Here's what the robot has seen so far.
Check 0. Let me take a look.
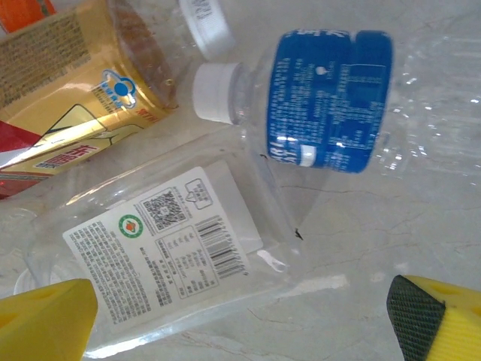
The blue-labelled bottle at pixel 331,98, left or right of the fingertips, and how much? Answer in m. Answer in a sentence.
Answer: That's 0.03 metres right.
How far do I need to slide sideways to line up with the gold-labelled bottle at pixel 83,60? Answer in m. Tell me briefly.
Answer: Around 0.07 metres left.
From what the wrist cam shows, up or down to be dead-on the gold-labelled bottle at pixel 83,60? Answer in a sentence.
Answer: Head up to aim at the gold-labelled bottle at pixel 83,60.
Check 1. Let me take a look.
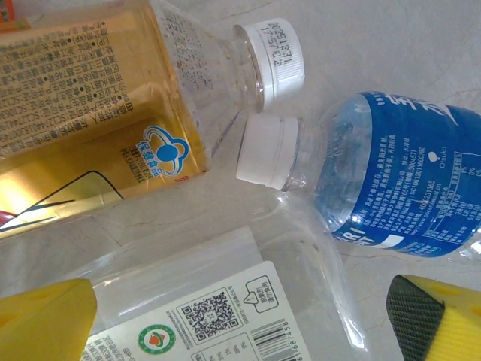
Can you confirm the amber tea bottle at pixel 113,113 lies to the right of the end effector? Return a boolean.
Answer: False
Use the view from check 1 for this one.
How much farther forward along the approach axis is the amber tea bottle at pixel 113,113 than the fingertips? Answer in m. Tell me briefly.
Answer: 0.01 metres ahead.
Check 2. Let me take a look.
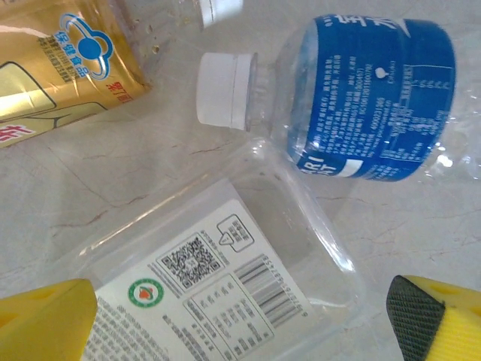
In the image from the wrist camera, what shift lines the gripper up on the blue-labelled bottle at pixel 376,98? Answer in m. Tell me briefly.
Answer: About 0.04 metres right and 0.05 metres up.
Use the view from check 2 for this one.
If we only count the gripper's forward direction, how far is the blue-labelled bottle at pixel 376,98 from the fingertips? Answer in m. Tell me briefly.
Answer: 0.03 metres ahead.
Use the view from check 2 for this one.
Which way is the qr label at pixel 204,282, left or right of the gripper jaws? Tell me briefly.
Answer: Looks like left.
